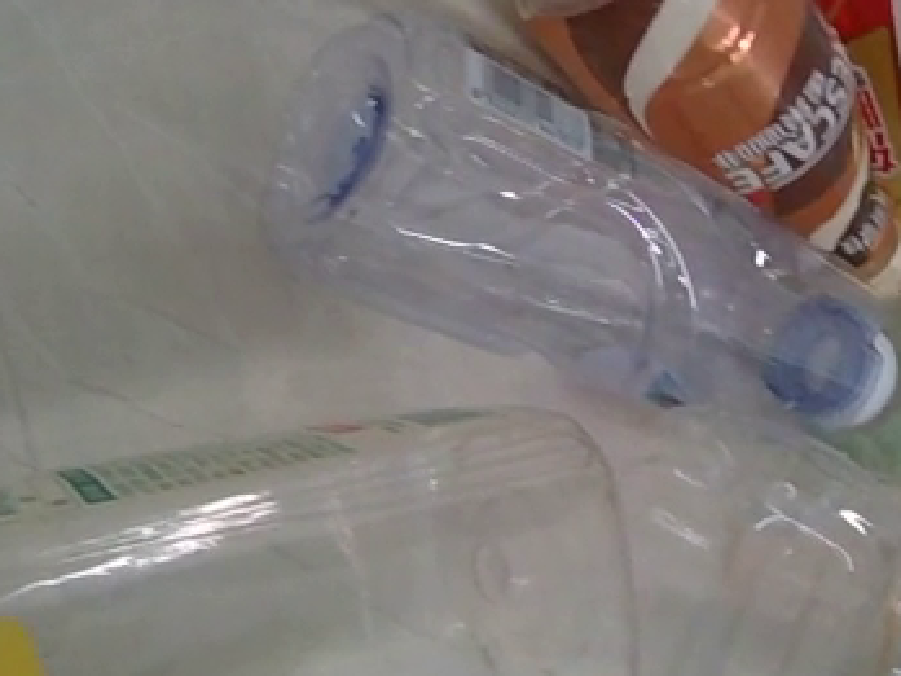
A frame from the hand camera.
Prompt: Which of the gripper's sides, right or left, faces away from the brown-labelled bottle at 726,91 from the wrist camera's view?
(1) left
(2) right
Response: 1

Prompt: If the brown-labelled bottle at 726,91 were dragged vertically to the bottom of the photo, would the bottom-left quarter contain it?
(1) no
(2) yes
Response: 1

